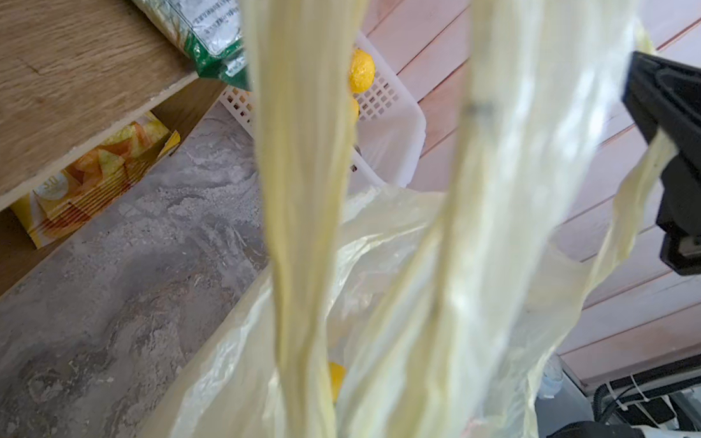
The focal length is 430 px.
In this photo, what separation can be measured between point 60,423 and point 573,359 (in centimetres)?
80.0

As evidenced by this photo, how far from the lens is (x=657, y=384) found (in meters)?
0.74

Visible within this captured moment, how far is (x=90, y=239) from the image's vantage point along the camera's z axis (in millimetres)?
304

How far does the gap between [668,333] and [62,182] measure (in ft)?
2.80

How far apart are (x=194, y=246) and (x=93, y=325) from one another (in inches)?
3.83

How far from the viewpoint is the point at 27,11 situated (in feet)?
0.49

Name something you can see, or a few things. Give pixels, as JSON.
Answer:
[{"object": "small yellow fruit", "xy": [336, 379]}]

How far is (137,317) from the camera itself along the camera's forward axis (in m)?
0.30

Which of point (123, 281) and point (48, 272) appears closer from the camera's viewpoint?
point (48, 272)

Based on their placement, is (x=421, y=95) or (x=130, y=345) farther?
(x=421, y=95)

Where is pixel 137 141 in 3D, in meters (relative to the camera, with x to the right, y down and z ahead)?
(-0.163, -0.056, 0.314)

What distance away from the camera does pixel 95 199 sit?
0.28 metres

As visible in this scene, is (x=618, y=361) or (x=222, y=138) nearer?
(x=222, y=138)

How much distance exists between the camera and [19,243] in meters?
0.25

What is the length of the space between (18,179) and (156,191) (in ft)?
0.80

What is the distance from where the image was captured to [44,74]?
0.14m

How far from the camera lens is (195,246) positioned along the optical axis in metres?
0.36

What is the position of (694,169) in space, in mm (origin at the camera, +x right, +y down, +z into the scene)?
(156, -22, 198)
